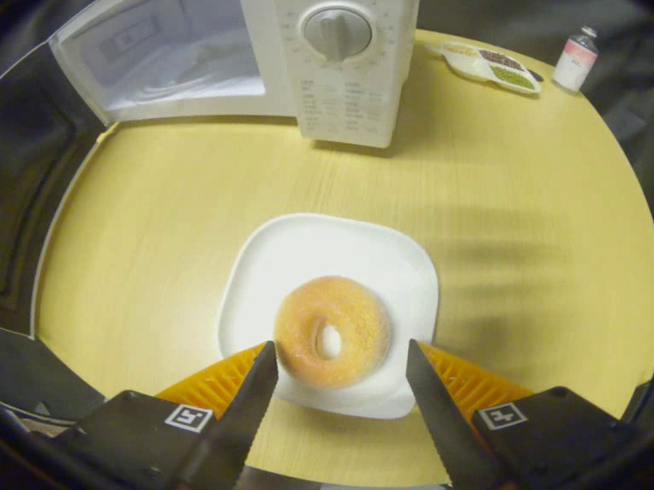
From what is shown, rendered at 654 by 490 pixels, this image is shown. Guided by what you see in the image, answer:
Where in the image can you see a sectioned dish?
(488,63)

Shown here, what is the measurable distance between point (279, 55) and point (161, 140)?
21.8 centimetres

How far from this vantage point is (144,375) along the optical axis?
18.2 cm

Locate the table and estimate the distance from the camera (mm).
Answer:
(531, 203), 204 mm

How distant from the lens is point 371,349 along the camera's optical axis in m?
0.158

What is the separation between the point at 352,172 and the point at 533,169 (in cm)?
19.5

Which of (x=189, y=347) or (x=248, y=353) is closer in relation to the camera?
(x=248, y=353)

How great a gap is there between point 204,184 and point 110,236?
0.460 feet

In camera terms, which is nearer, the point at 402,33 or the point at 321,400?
the point at 402,33

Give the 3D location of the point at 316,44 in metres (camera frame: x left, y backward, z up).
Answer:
(0.009, -0.125, 0.139)

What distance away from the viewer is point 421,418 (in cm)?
14.8

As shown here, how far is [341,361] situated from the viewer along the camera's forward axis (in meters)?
0.155

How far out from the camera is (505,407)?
6.4 cm

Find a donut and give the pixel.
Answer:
(332,332)

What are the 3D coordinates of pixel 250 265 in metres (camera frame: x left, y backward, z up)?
(0.060, -0.208, -0.019)

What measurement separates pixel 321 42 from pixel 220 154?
7.12 inches

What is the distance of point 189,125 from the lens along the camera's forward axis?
0.291 metres

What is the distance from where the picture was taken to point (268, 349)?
0.463 ft

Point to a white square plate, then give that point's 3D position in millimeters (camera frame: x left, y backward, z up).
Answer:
[342, 255], at (-11, -203, -9)

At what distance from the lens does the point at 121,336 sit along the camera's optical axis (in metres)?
0.197
